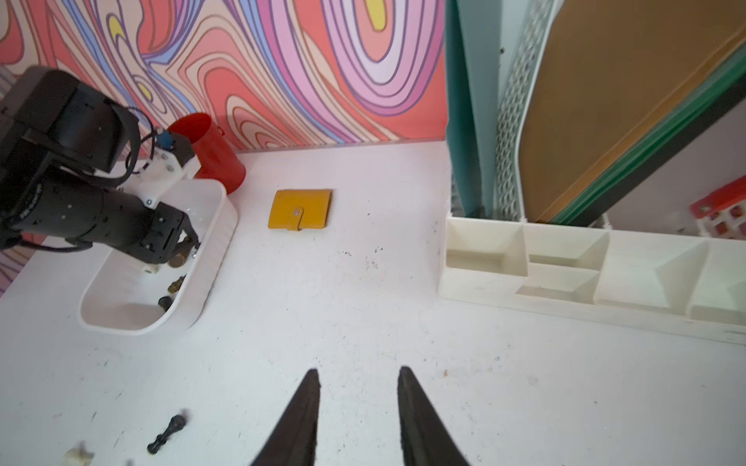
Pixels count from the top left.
The arm's lateral step to align the jaws with the yellow wallet is 11.0 centimeters left.
